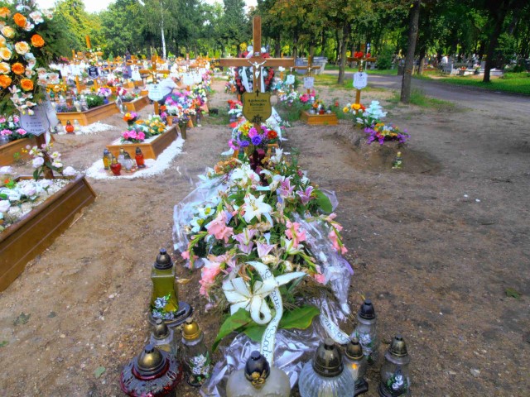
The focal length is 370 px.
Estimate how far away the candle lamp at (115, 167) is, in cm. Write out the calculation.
Edges: (115, 157), (114, 175)
True size ~ 24.1 cm
Size in the image = sqrt((115 - 114)**2 + (175 - 157)**2) = 18 px
Depth = focal length * true size / size in the image = 370 * 24.1 / 18 = 495.4 cm
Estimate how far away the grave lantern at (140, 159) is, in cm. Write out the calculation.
Edges: (137, 147), (141, 168)
True size ~ 29.7 cm
Size in the image = sqrt((141 - 137)**2 + (168 - 147)**2) = 21 px
Depth = focal length * true size / size in the image = 370 * 29.7 / 21 = 523.3 cm
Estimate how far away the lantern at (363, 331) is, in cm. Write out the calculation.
Edges: (364, 300), (370, 364)
True size ~ 32.7 cm
Size in the image = sqrt((370 - 364)**2 + (364 - 300)**2) = 64 px
Depth = focal length * true size / size in the image = 370 * 32.7 / 64 = 189.0 cm
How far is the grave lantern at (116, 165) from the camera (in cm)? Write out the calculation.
Edges: (114, 156), (114, 175)
True size ~ 24.7 cm
Size in the image = 175 - 156 = 19 px
Depth = focal length * true size / size in the image = 370 * 24.7 / 19 = 481.0 cm
